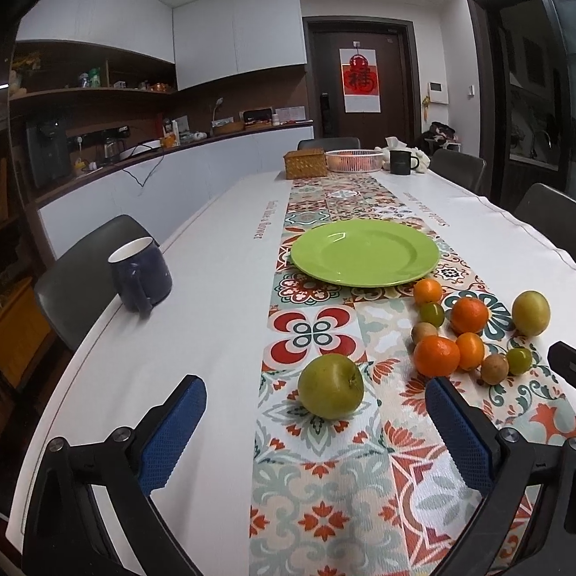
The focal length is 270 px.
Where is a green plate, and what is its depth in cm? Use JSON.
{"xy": [349, 253], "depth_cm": 41.4}
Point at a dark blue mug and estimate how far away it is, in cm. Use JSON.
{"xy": [140, 270], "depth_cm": 31.7}
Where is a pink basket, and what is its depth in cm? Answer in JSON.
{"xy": [339, 161], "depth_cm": 100.6}
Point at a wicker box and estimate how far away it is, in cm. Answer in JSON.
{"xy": [307, 162], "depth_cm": 94.7}
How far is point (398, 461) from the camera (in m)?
0.165
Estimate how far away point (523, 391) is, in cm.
18.9
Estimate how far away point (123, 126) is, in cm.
124.1
